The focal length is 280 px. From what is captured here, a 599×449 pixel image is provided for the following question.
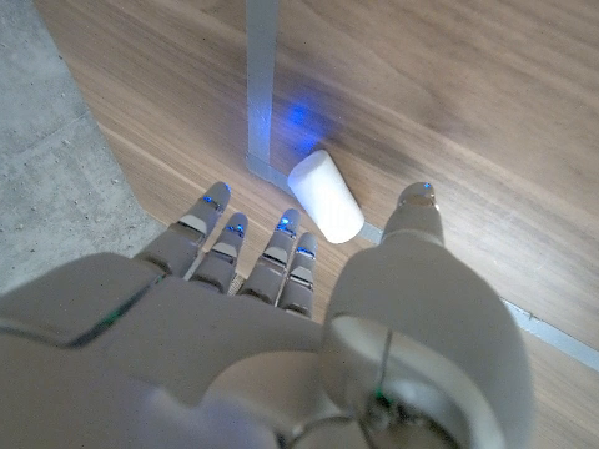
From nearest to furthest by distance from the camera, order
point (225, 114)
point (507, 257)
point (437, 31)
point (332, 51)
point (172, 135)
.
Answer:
point (437, 31) → point (332, 51) → point (507, 257) → point (225, 114) → point (172, 135)

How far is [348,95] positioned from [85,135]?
0.339 metres

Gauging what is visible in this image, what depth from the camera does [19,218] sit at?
0.315 meters

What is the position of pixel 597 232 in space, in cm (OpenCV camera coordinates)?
(14.5, 0.4, 13.3)

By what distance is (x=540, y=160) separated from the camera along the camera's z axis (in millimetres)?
125

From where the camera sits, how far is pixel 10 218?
0.306 metres

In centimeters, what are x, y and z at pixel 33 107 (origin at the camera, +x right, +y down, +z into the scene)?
(-26.0, -10.5, 27.6)

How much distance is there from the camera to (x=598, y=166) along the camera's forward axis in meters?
0.115

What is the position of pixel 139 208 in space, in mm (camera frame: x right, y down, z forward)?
(-278, -25, 483)

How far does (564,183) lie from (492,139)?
0.037 m

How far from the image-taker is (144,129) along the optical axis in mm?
296

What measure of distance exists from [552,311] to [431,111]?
15.2 centimetres

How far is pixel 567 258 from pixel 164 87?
0.983 feet

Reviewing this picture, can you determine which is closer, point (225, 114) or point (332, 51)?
point (332, 51)

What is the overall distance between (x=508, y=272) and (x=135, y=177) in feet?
1.441

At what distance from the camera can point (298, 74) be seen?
16.2 centimetres

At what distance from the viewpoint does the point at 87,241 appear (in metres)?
0.416

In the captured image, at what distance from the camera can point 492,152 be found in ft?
0.441

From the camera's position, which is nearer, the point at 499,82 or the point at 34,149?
the point at 499,82

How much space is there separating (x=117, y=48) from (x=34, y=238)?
253mm

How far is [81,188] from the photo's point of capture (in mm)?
367

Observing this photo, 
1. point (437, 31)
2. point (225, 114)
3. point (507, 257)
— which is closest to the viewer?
point (437, 31)

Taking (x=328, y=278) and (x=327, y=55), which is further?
(x=328, y=278)
